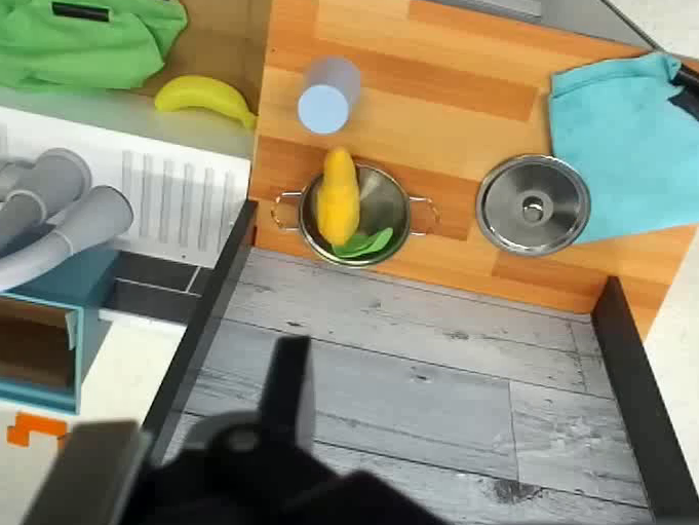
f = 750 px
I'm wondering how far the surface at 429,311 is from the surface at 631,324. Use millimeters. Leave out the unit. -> 171
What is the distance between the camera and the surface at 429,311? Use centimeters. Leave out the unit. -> 66.0
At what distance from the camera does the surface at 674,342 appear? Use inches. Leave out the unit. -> 51.6
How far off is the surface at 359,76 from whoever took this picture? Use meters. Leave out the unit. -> 0.616
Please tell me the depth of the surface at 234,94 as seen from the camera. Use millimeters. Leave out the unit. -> 719
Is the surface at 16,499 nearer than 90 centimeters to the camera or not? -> No.
